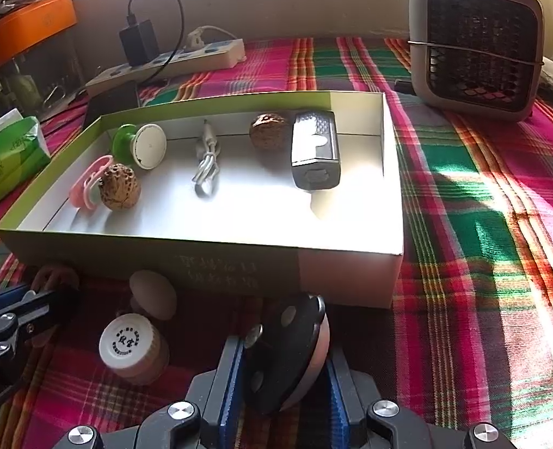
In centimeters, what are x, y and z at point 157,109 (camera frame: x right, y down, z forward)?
(-9.6, -9.6, 25.2)

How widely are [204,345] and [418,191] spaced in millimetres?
146

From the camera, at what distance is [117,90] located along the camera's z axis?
41.1cm

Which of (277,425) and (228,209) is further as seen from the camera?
(228,209)

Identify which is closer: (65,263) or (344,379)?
(344,379)

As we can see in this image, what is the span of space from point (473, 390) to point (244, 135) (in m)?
0.225

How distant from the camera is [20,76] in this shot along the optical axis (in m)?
0.416

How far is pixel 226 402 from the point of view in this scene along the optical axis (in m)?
0.080

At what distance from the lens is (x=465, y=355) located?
4.48 inches

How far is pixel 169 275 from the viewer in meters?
0.146

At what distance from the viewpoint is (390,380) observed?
11.3 cm

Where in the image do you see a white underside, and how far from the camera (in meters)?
(313, 370), 0.092 meters

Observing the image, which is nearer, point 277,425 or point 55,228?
point 277,425

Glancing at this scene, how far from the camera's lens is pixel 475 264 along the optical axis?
143 millimetres

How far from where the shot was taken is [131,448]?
6.2cm

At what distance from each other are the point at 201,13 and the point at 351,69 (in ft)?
1.090

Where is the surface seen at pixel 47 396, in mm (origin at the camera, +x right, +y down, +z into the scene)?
(-114, 81, 120)

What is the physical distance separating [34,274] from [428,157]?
0.282 m
